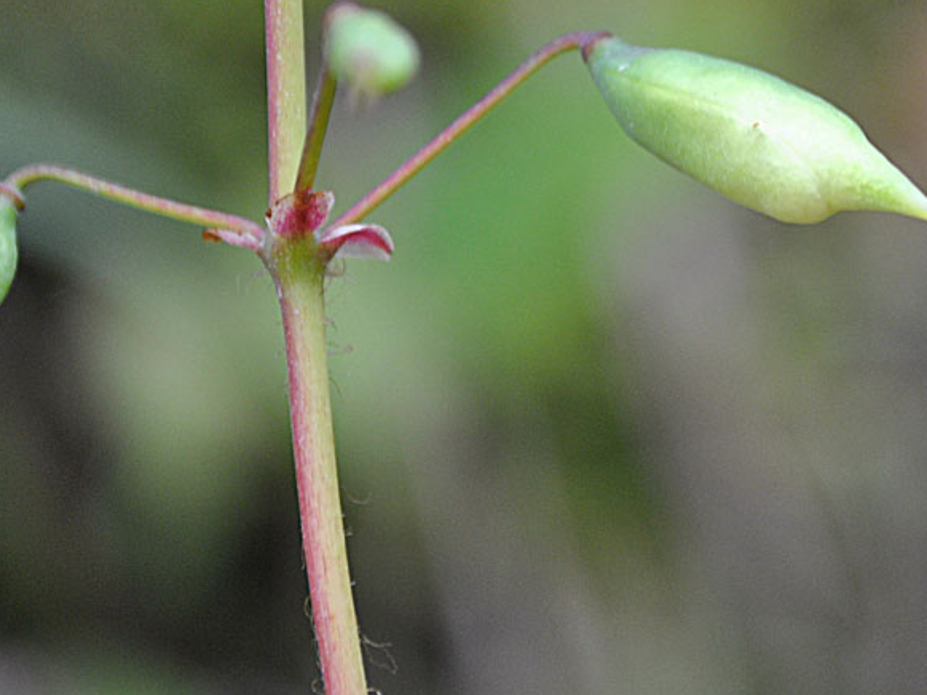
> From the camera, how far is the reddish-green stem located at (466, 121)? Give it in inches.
Its depth is about 3.2 in.
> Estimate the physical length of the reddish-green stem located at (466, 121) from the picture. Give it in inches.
Somewhere around 0.5 in.
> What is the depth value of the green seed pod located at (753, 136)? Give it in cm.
Roughly 7.8 cm from the viewpoint.
